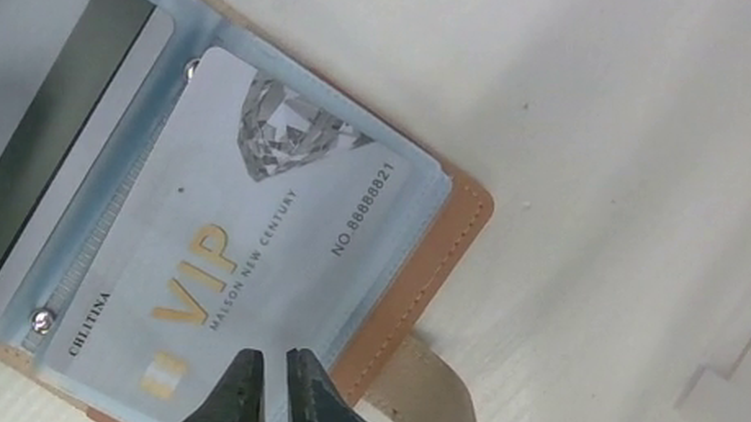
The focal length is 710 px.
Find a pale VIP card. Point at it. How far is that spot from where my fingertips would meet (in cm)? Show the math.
Where the fingertips would meet: at (273, 362), depth: about 15.0 cm
Pale VIP card: at (239, 264), depth: about 16.9 cm
Forward = object depth - fingertip depth = 16.9 - 15.0 = 1.9 cm
Right of the fingertips: about -0.8 cm
Down from the fingertips: about -2.1 cm
Total distance = sqrt(forward^2 + right^2 + down^2) = sqrt(1.9^2 + (-0.8)^2 + (-2.1)^2) = 2.9 cm
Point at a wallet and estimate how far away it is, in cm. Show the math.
Position in the image: (143, 210)
Opposite edges: (44, 384), (250, 23)
Size in pixels = sqrt((250 - 44)^2 + (384 - 23)^2) = 416 px
Real size: about 9.9 cm
Distance from the camera = focal length * real size / size in pixels = 710 * 9.9 / 416 = 16.9 cm
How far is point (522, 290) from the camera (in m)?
0.185
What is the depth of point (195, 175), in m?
0.163
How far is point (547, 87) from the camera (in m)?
0.173
